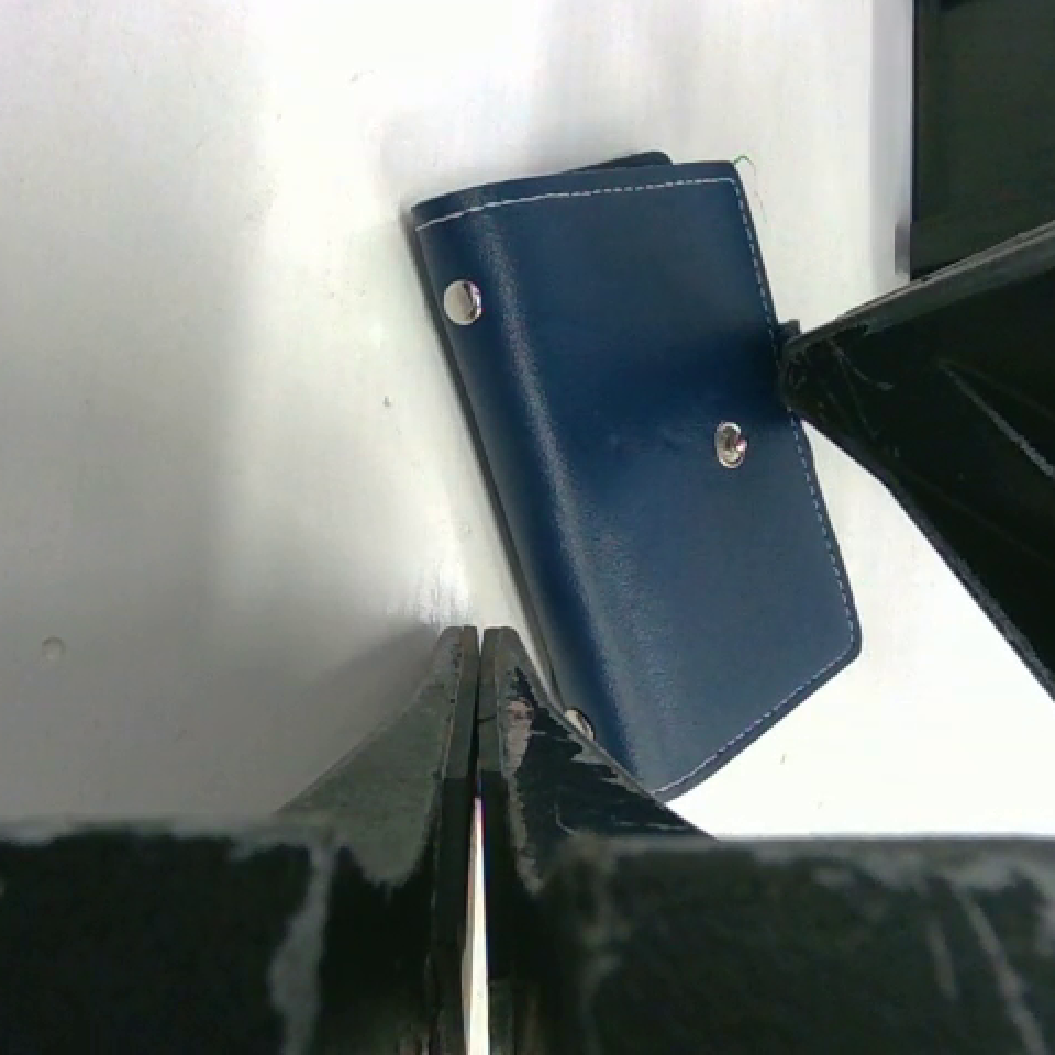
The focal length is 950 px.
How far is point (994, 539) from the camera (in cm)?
13.5
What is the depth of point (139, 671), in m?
0.119
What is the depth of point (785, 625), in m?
0.183
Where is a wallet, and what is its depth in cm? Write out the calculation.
Pixel: (590, 264)
Endpoints: (567, 173), (727, 758)
Apparent size = √((727 - 567)² + (758 - 173)²) = 606 px
True size ≈ 10.5 cm
Depth = focal length × true size / apparent size = 950 × 10.5 / 606 = 16.5 cm
